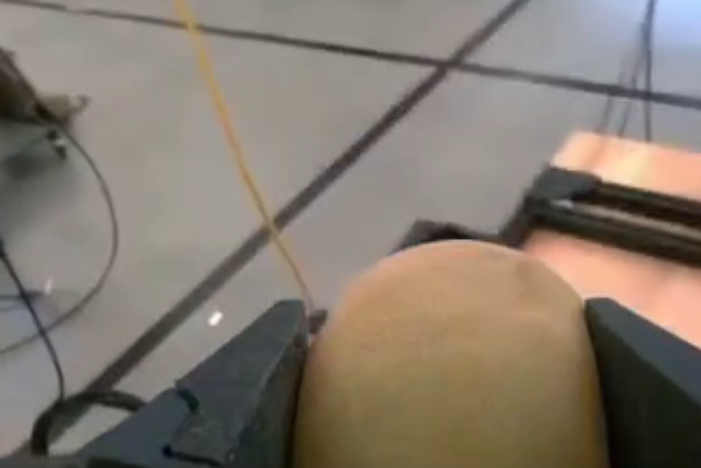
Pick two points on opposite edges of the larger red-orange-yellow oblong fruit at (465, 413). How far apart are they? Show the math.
Physical size ~ 4.0 cm
Endpoints: (298, 413), (602, 413)
Size in pixels = 602 - 298 = 304 px
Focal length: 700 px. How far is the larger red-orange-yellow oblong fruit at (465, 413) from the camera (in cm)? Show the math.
Depth = focal length * physical size / size in pixels = 700 * 4.0 / 304 = 9.2 cm
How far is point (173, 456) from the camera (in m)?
0.06
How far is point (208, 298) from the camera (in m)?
2.00
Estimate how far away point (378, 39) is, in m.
3.21
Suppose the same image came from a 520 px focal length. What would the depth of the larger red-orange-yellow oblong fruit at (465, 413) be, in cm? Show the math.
Depth = focal length * physical size / size in pixels = 520 * 4.0 / 304 = 6.8 cm
